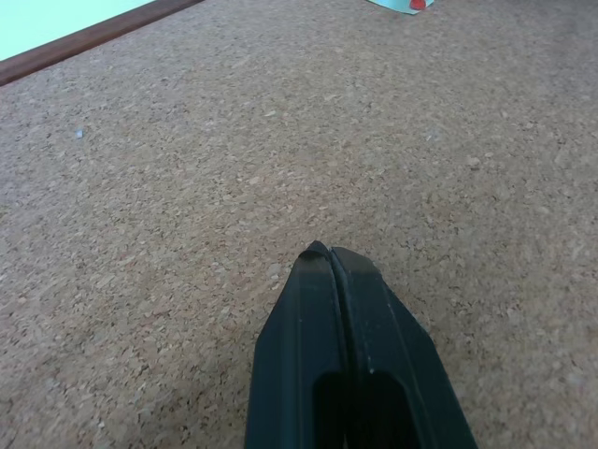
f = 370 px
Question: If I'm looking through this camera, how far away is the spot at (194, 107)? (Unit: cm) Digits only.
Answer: 15.3

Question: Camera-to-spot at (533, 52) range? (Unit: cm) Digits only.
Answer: 16.3

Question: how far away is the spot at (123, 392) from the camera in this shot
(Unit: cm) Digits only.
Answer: 9.0

